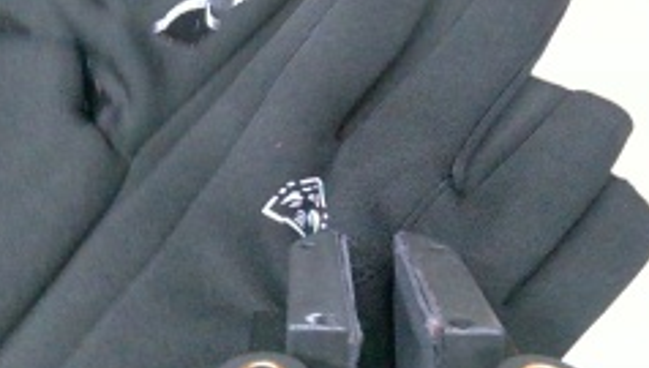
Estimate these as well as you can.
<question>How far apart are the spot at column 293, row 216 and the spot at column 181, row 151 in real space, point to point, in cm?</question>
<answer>It comes to 3.0 cm.</answer>
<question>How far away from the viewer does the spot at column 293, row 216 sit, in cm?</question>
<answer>Maybe 10.0 cm.</answer>
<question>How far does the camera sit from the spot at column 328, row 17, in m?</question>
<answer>Around 0.121 m.</answer>
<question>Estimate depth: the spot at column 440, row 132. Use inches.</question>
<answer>Close to 4.3 in.</answer>
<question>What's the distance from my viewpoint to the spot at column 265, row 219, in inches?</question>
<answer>Around 3.9 in.</answer>
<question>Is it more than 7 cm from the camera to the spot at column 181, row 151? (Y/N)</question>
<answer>Y</answer>
